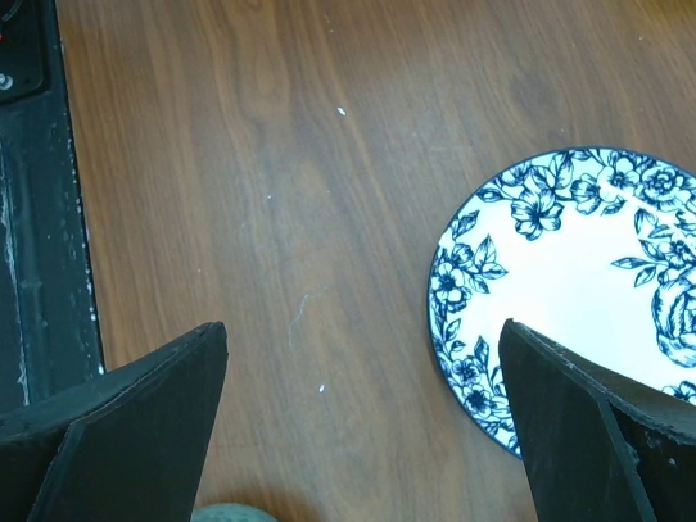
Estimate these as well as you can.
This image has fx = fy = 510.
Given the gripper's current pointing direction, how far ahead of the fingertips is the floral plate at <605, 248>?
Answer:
14.6 centimeters
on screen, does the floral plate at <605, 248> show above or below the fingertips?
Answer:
above
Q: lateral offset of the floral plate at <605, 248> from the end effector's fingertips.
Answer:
16.1 centimeters right
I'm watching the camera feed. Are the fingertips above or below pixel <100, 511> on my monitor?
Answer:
above
